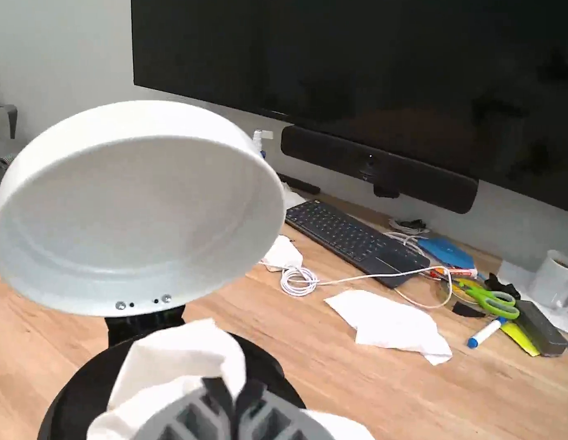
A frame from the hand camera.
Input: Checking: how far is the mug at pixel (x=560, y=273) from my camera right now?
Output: ~78.3cm
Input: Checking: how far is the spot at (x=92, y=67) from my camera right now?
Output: ~153.3cm
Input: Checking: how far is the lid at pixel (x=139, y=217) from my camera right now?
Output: ~26.9cm
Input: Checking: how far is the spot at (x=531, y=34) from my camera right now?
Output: ~70.0cm
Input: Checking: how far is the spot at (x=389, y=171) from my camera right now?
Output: ~91.3cm
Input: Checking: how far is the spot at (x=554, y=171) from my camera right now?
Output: ~74.9cm
